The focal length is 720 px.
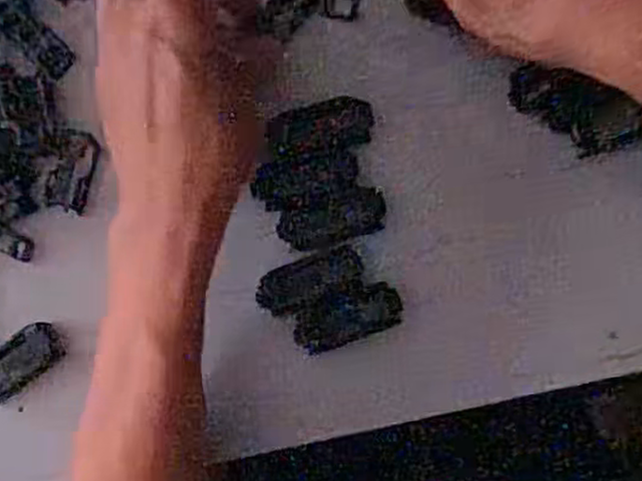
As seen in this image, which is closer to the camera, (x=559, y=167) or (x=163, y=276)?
(x=163, y=276)

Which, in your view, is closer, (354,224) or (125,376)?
(125,376)

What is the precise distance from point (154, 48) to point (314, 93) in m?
0.093

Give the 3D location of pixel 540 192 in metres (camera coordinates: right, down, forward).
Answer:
(0.104, -0.021, 0.360)

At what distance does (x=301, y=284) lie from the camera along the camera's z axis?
34.7cm

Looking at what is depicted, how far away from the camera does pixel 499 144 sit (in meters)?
0.361

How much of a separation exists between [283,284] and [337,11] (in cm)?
13.9

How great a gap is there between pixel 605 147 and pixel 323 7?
149mm

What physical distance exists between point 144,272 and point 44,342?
9.1cm

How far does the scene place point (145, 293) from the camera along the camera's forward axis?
28.5 centimetres

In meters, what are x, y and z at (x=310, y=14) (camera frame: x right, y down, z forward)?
(-0.007, -0.109, 0.368)

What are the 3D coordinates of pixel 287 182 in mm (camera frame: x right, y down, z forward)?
(-17, -27, 349)

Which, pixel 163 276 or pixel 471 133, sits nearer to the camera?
pixel 163 276

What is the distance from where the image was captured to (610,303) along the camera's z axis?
13.70 inches

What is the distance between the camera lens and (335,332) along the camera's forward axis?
344mm

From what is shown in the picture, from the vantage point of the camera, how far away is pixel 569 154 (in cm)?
35.6

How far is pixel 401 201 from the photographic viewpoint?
0.355 meters

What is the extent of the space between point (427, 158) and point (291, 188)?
66 mm

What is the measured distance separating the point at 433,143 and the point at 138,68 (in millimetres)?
143

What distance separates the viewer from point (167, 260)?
28.3cm

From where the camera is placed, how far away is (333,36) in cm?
36.7
